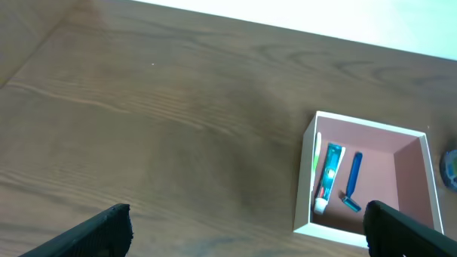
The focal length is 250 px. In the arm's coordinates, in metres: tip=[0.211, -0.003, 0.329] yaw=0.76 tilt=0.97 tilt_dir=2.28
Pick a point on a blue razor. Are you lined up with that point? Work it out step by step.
Blue razor: pixel (351, 203)
Where the gripper would land, going straight down: (225, 254)
Offset right in the picture ~ 0.219 m
Offset up in the picture ~ 0.081 m
Picture right, in the arm's axes = (cos(yaw), sin(yaw)) = (cos(0.76), sin(0.76)) = (0.725, 0.689)
Picture up, in the arm's axes = (-sin(yaw), cos(yaw)) = (-0.689, 0.725)
Move = offset right * picture right + offset up * picture up = 0.219 * (0.725, 0.689) + 0.081 * (-0.689, 0.725) = (0.103, 0.210) m
New position = tip + move = (0.211, -0.003) + (0.103, 0.210) = (0.314, 0.207) m
Length of the move = sqrt(0.103**2 + 0.210**2) = 0.234 m
Lined up (within 0.02 m)? 0.234 >= 0.02, so no
